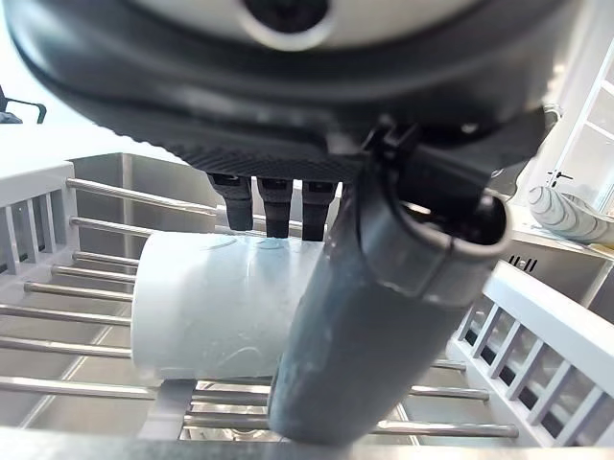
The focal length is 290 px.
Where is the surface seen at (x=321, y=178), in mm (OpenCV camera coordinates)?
(0, -19, 86)

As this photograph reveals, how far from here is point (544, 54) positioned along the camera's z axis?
4.6 cm

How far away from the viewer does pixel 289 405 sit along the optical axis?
79 mm

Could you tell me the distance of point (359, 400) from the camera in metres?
0.070

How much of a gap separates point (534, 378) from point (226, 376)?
0.179 meters

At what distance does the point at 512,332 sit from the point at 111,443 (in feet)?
0.714

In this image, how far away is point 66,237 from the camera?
22.7cm

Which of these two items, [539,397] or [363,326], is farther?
[539,397]

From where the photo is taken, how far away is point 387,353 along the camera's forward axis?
0.061 m

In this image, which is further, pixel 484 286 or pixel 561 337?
pixel 561 337

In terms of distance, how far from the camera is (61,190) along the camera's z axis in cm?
20.8

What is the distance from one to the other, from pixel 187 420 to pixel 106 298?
14.3cm

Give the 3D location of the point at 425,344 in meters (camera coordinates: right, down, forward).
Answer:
(0.022, 0.022, 0.061)

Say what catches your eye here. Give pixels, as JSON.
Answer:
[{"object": "white cup", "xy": [215, 308]}]

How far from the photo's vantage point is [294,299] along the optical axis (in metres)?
0.119

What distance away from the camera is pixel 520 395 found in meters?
0.181

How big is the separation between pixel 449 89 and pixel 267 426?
0.126m
